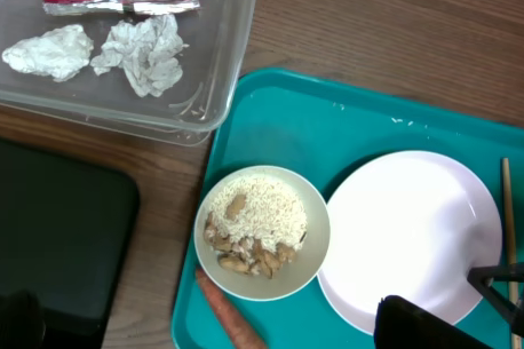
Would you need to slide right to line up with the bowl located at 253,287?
yes

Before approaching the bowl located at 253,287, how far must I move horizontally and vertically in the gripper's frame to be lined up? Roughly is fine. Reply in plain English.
The alignment correction needed for the bowl located at 253,287 in gripper coordinates is 2in right and 7in down.

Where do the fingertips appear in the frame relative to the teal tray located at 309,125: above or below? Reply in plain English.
In the frame, the fingertips are below the teal tray located at 309,125.

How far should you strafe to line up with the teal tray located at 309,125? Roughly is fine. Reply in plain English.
The side-to-side move that centers the gripper on the teal tray is 4in right.

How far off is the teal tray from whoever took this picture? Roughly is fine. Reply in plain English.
From the look of it, the teal tray is 14in from the camera.

